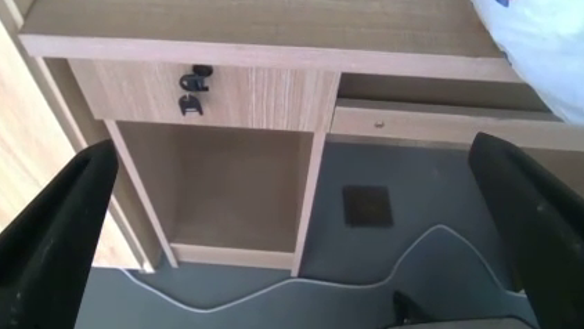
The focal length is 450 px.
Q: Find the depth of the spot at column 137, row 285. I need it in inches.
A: 39.4 inches
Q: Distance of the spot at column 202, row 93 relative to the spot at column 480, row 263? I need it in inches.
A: 33.6 inches
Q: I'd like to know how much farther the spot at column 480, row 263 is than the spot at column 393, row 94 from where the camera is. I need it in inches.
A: 21.4 inches
